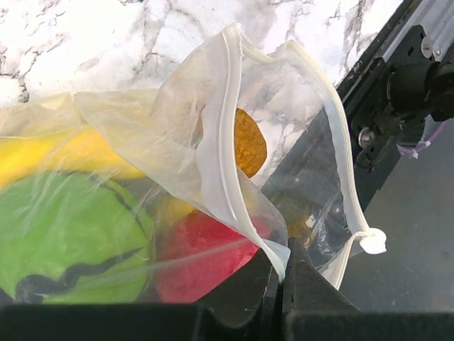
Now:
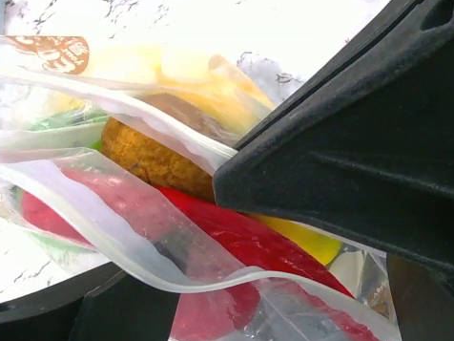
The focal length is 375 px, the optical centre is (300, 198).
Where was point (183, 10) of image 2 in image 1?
[79, 0]
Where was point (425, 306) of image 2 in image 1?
on the gripper
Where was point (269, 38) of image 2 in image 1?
[174, 40]
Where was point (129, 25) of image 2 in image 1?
[9, 9]
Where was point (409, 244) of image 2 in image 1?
moved
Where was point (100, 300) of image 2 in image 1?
on the gripper
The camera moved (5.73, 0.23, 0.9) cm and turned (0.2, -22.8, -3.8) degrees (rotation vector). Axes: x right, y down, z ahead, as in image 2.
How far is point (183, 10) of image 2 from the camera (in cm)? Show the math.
Same point in image 1: (79, 0)
Lens distortion: small
Without the rotation = (79, 0) rotated by (-0.2, 22.8, 3.8) degrees = (261, 19)
Parallax in x = 261 - 183 = 78 px
Pixels from centre = 261 - 300 = -39 px
Depth = (focal length × move right - pixels from centre × move ahead) / parallax = (375 × 5.73 - (-39) × 0.9) / 78 = (2148.75 - (-35.1)) / 78 = 2183.85 / 78 = 28.0 cm
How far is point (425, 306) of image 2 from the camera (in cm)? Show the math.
Same point in image 1: it moves with the camera, so can't triangulate
Estimated depth ≈ 10.2 cm
